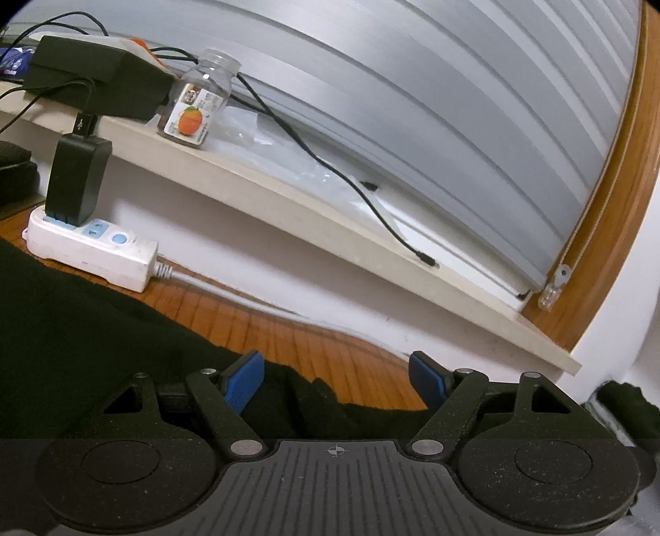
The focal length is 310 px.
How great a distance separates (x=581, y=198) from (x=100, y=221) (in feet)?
2.291

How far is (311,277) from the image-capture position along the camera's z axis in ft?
1.045

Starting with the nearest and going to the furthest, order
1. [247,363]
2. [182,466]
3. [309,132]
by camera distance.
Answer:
[182,466]
[247,363]
[309,132]

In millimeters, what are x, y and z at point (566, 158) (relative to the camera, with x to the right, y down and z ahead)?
(388, -211, 389)

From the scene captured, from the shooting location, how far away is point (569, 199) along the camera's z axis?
42.4 cm

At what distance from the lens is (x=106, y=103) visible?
0.167 metres

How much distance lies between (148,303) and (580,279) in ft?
2.028

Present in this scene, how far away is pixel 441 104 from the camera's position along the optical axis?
0.332 meters

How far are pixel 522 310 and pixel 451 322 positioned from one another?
0.844 ft

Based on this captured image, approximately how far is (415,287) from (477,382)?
207mm

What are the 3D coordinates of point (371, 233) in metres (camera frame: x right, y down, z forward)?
(0.034, -0.048, 0.305)

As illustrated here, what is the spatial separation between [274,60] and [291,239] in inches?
8.29

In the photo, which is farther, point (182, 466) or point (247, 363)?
point (247, 363)

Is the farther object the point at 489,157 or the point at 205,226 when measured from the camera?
the point at 489,157

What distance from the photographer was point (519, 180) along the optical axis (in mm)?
395

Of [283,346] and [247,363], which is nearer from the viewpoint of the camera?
[247,363]

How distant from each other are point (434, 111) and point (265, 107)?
21.0 cm

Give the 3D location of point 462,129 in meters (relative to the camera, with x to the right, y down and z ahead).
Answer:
(0.164, -0.203, 0.350)

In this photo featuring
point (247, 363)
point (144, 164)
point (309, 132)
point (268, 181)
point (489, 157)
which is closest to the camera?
point (247, 363)

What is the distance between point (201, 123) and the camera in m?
0.213

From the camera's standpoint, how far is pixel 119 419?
60 mm

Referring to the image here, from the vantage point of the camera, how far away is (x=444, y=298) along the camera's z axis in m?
0.309

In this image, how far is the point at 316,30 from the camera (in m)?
0.269
